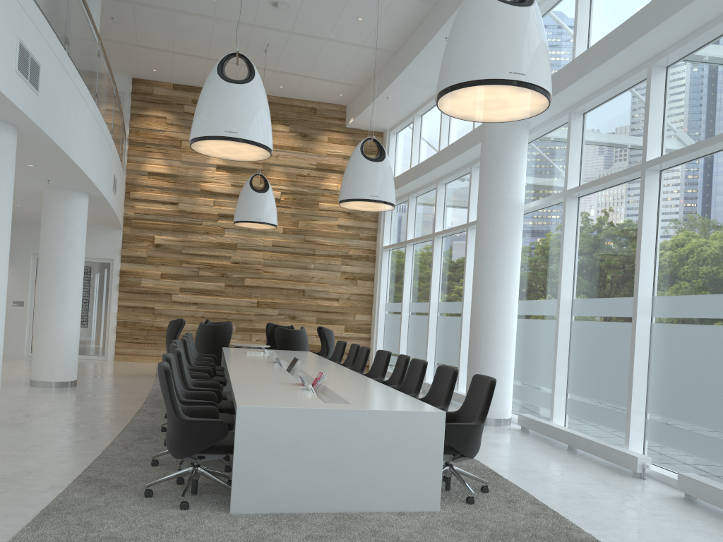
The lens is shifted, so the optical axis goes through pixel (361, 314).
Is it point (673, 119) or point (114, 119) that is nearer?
point (673, 119)

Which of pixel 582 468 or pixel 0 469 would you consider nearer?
pixel 0 469

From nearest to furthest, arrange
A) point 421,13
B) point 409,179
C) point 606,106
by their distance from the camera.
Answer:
1. point 606,106
2. point 421,13
3. point 409,179

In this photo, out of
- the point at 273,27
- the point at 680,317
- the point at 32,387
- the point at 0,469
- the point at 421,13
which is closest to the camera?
the point at 0,469

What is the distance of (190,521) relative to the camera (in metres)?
4.01

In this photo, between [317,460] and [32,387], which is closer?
[317,460]

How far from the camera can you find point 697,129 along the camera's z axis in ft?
19.8

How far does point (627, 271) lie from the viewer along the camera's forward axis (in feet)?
23.0

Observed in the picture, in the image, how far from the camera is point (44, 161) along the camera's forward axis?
790cm

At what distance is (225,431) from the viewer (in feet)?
14.2

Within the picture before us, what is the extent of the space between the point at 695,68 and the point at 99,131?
784cm

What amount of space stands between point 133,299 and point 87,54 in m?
7.37

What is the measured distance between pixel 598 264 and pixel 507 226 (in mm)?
1528

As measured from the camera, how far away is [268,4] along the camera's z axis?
1084 centimetres

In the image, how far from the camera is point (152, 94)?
14854 millimetres

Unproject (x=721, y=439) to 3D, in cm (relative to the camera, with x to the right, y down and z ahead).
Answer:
(316, 110, 549)

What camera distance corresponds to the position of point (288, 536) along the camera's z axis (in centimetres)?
386

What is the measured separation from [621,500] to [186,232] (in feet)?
40.1

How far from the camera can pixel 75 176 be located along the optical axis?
28.5ft

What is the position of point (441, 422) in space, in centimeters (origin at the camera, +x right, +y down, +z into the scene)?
(58, 79, 456)

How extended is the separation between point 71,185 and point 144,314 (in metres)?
5.80

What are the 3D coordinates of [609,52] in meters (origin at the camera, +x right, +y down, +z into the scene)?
(2.63, -2.78, 6.65)

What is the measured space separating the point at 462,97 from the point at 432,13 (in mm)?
6863
